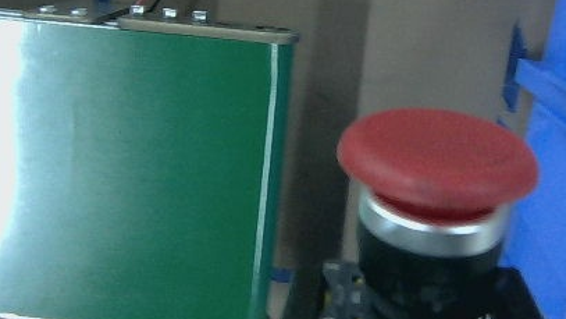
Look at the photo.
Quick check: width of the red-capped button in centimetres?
about 4.1 cm
